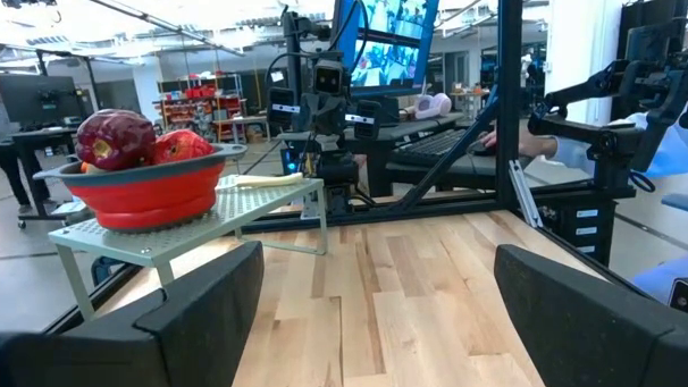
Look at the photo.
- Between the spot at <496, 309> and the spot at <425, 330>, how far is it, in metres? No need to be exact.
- 0.09 metres
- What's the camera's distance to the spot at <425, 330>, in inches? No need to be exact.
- 15 inches
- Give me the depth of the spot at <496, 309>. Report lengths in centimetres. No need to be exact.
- 40 centimetres
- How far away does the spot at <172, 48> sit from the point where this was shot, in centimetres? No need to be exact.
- 397 centimetres
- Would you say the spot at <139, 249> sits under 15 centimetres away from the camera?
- no
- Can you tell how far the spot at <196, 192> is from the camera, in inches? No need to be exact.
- 17 inches
